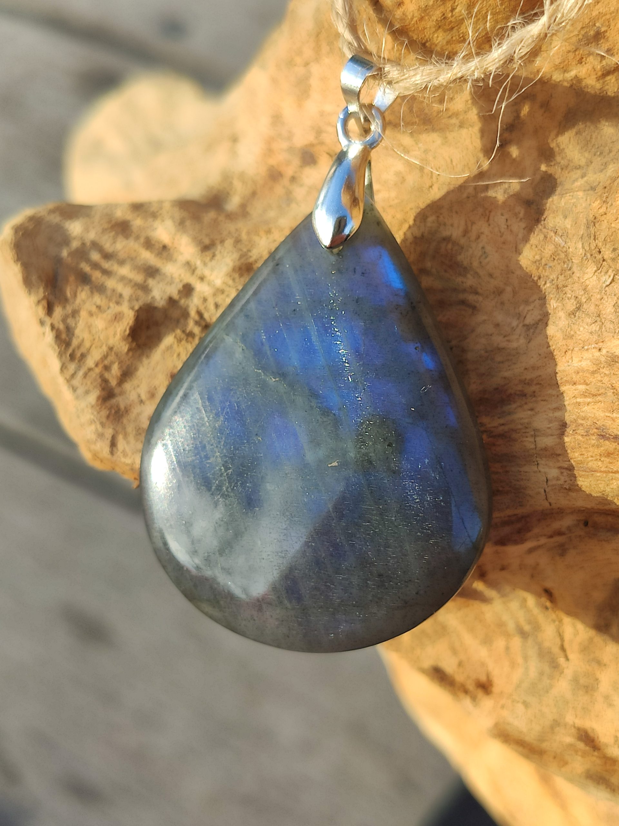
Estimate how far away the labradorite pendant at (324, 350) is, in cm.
7.1
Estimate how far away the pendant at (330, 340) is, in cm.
7.1
